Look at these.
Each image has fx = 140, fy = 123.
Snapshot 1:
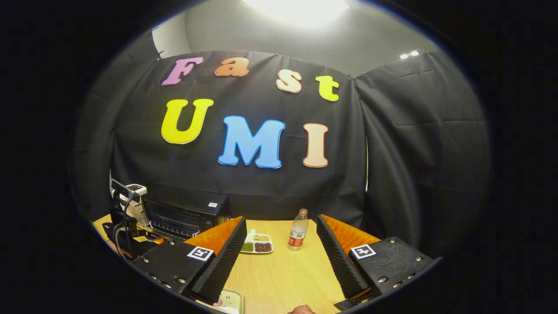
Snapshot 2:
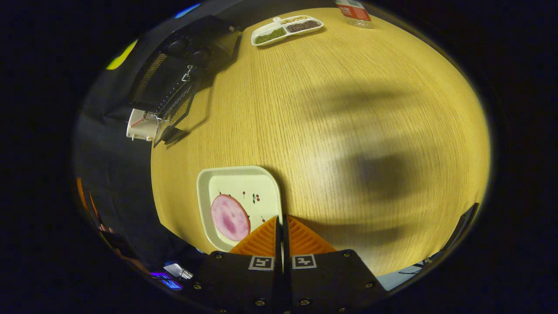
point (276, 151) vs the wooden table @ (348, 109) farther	Point (276, 151)
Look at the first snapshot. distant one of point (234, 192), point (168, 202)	Point (234, 192)
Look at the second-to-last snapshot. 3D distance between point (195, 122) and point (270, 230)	750 millimeters
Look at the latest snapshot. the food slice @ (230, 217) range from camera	166 millimeters
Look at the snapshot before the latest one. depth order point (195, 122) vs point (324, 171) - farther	Point (324, 171)
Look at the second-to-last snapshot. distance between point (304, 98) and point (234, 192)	748 millimeters
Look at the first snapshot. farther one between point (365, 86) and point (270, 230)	Point (365, 86)
